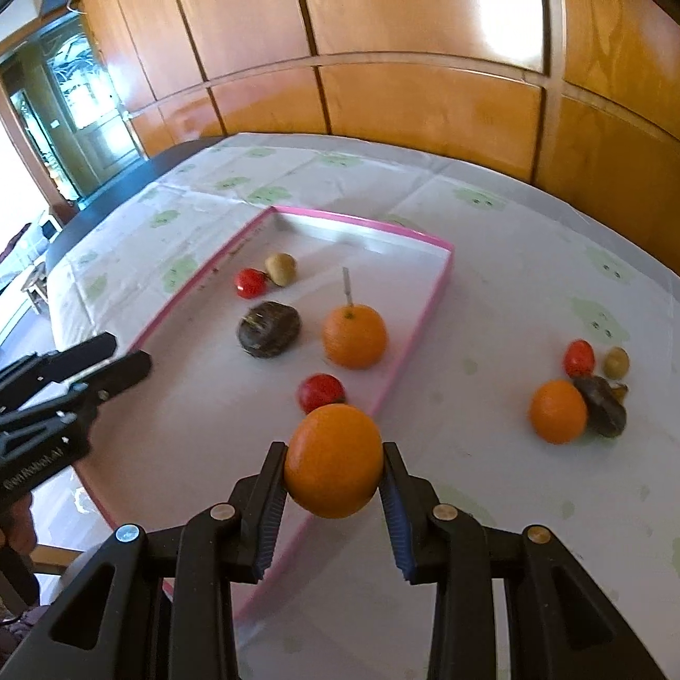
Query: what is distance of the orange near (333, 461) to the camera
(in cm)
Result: About 9.7 cm
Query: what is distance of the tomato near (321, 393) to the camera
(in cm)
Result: About 18.2 cm
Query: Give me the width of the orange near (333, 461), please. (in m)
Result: About 0.033 m
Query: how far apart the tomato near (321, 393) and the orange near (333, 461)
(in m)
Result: About 0.087 m
